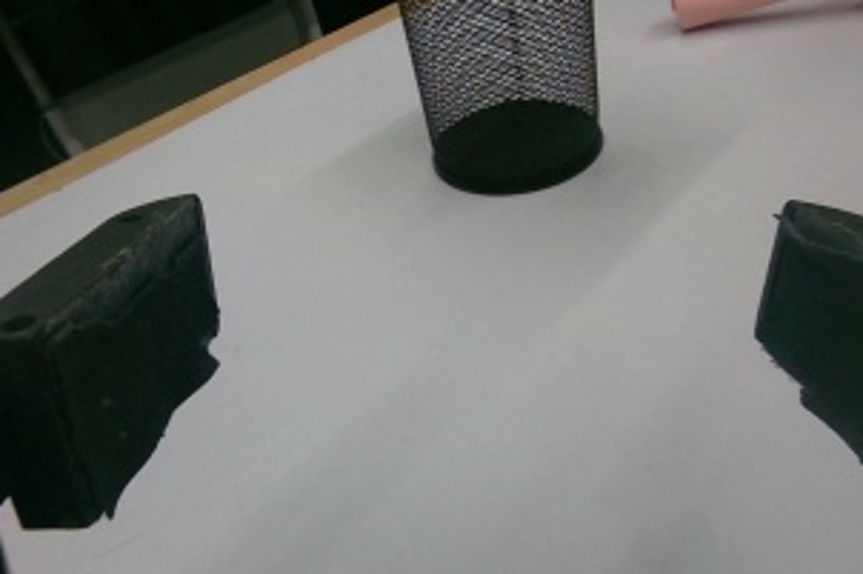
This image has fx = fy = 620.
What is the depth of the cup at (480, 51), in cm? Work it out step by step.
Physical span ≈ 8.1 cm
Endpoints: (410, 51), (595, 51)
Span in pixels = 595 - 410 = 185 px
Depth = focal length * physical span / span in pixels = 620 * 8.1 / 185 = 27.1 cm
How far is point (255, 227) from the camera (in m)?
0.301
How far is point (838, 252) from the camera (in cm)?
7.6
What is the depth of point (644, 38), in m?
0.393
